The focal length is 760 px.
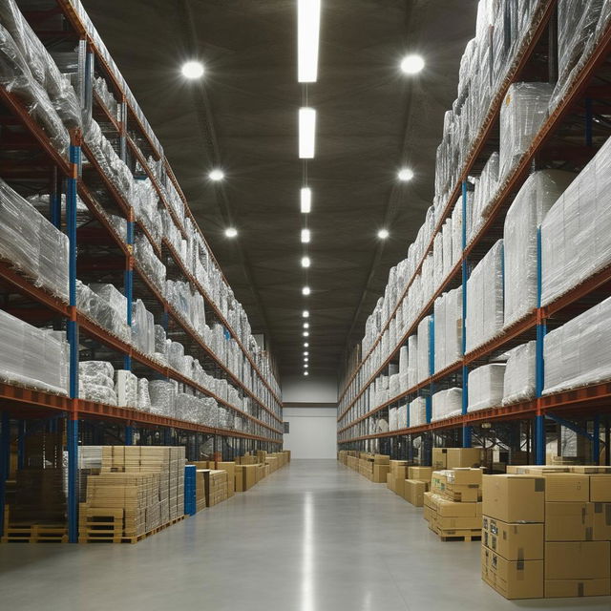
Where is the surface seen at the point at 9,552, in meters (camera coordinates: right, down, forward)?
(-3.09, 2.57, 7.88)

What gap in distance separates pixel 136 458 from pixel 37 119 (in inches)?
177

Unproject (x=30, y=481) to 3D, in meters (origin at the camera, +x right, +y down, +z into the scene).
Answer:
(-3.23, 2.07, 8.87)

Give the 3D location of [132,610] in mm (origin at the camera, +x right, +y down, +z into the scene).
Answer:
(-1184, 2084, 5168)

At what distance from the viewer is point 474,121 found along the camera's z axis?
31.6 ft

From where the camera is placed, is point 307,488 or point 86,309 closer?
point 86,309

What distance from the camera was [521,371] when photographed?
24.8 ft

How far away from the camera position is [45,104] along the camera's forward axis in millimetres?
7281

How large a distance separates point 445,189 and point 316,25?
12.5 ft

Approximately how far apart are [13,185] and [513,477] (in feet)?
24.4

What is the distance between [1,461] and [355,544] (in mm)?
4547

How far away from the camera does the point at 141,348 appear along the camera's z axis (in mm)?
11234

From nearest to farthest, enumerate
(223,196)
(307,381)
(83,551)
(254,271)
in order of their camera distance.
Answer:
(83,551)
(223,196)
(254,271)
(307,381)

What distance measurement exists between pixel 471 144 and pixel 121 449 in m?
5.96

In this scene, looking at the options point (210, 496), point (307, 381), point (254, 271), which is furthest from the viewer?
point (307, 381)

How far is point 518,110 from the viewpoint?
24.8 feet

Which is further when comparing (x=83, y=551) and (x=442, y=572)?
(x=83, y=551)

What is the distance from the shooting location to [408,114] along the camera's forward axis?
14062 millimetres

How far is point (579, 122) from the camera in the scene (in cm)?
809

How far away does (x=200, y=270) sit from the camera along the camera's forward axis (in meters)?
16.3

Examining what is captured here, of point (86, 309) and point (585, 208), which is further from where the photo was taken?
point (86, 309)

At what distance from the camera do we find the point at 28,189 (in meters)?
10.4

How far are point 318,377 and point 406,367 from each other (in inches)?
1590
